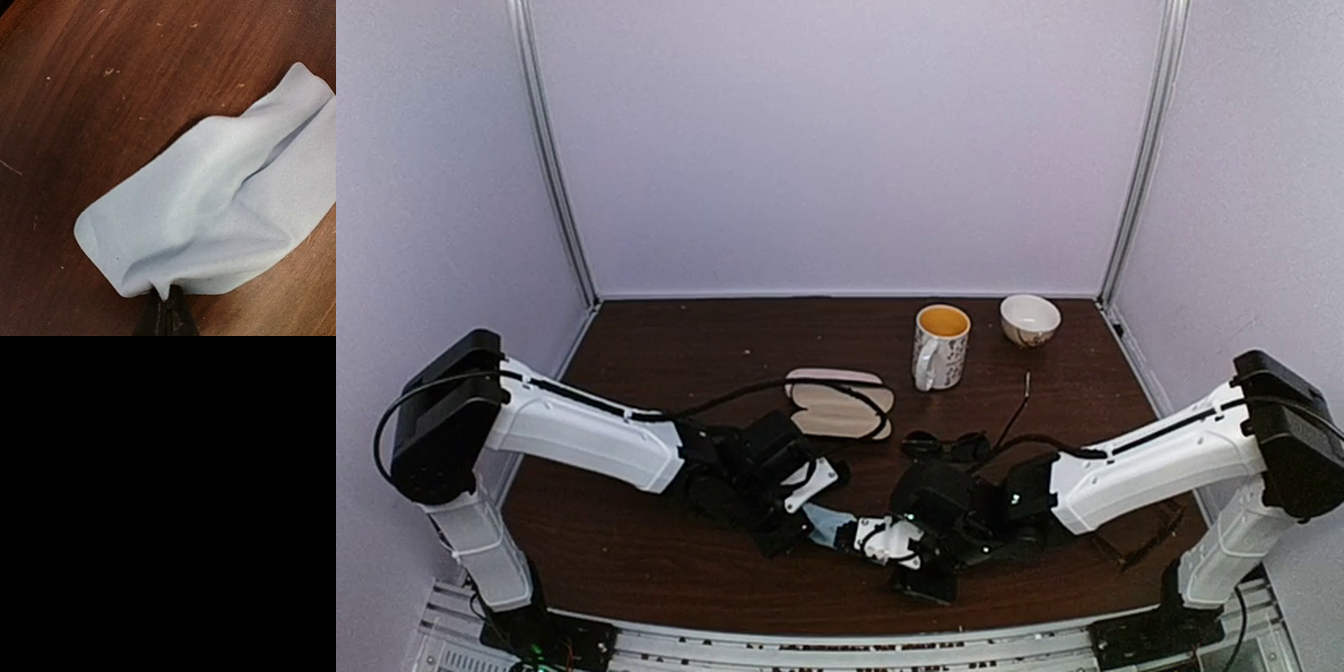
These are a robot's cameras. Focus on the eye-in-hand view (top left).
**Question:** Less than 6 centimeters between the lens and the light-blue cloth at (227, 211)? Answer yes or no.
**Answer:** no

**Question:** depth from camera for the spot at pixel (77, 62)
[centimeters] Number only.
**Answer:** 9.5

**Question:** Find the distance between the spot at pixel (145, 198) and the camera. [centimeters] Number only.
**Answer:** 9.0

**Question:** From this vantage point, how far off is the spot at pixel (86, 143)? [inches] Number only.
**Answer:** 3.7

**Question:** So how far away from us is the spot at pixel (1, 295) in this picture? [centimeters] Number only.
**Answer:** 9.3

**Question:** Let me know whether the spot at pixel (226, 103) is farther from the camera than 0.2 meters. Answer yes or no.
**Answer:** no

